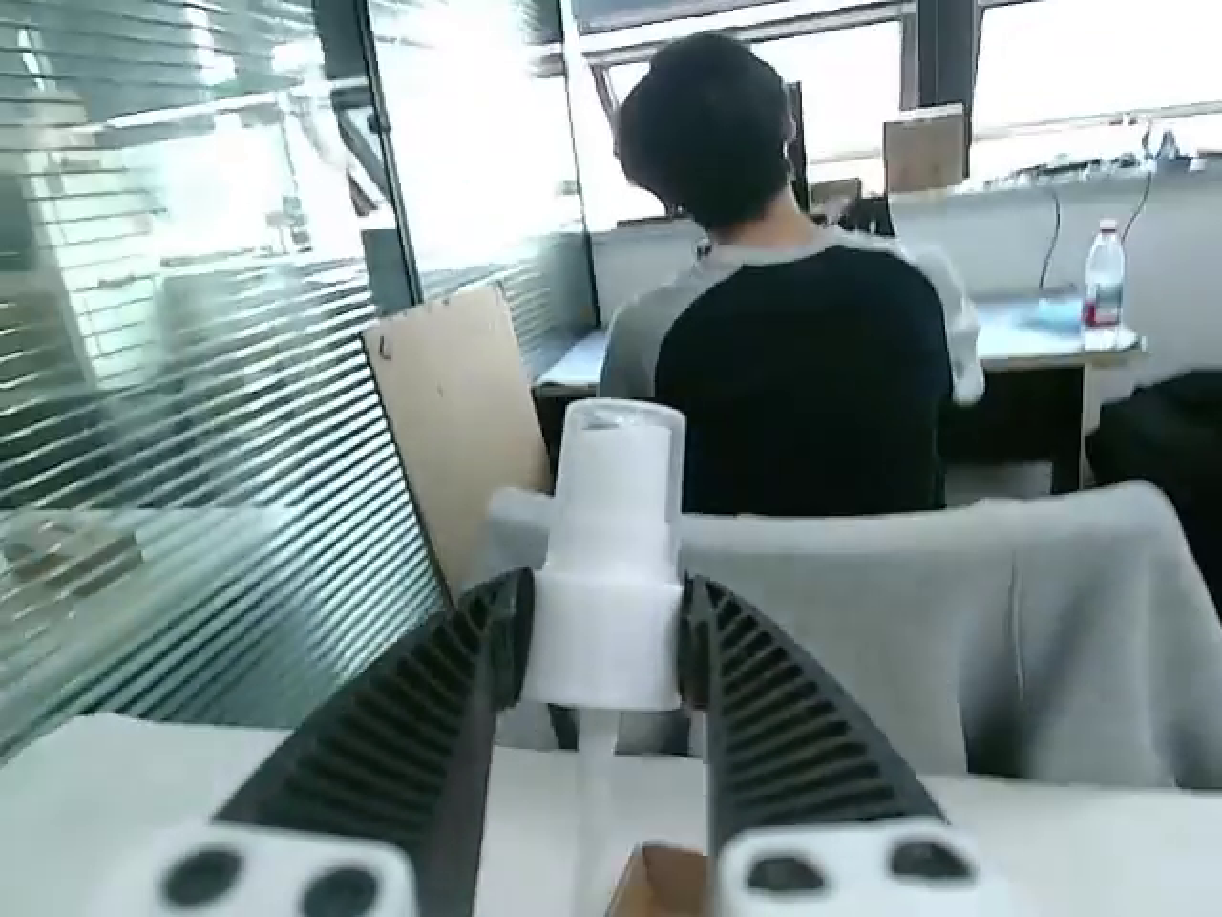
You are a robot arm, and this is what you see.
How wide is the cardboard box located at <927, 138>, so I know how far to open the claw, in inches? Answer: It's about 7.7 inches across.
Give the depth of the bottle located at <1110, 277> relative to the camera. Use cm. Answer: I'd estimate 160.8 centimeters.
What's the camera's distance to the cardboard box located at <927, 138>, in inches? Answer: About 86.6 inches.
